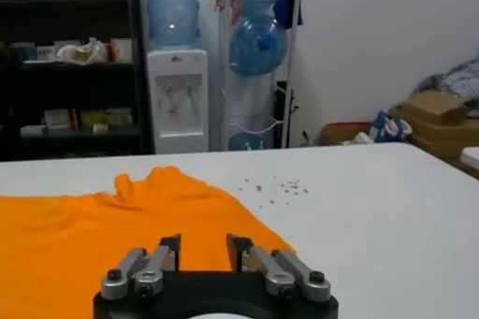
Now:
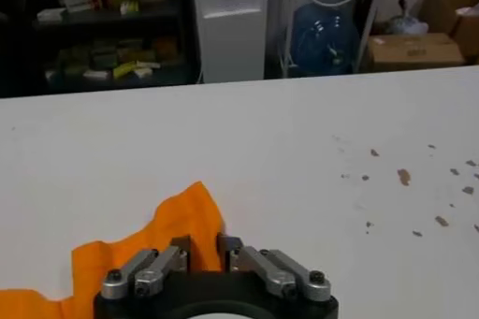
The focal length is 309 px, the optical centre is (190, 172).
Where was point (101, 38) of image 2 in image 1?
[72, 151]
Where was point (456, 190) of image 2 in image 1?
[282, 191]
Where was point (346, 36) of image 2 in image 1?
hidden
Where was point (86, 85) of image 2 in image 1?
hidden
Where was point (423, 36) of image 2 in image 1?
hidden
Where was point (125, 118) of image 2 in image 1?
[107, 168]
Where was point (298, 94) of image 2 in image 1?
[210, 158]
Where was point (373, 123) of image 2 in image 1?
[248, 169]
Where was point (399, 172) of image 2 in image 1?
[257, 186]
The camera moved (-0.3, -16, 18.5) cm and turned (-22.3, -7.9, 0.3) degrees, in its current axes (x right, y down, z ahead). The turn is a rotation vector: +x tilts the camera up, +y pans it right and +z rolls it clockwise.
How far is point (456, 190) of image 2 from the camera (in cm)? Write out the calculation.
In image 1: (282, 191)
Lens distortion: small
Without the rotation = (282, 191) rotated by (22.3, 7.9, -0.3) degrees = (338, 64)
Shift in y = 64 − 190 = -126 px
Pixels from centre = 64 − 172 = -108 px
Depth = (focal length × move down − pixels from centre × move ahead) / shift = (309 × (-16) − (-108) × 18.5) / (-126) = (-4944 − (-1998)) / (-126) = -2946 / (-126) = 23.4 cm
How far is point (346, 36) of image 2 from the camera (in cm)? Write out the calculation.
In image 1: hidden, so can't triangulate
Estimated depth ≈ 129.5 cm
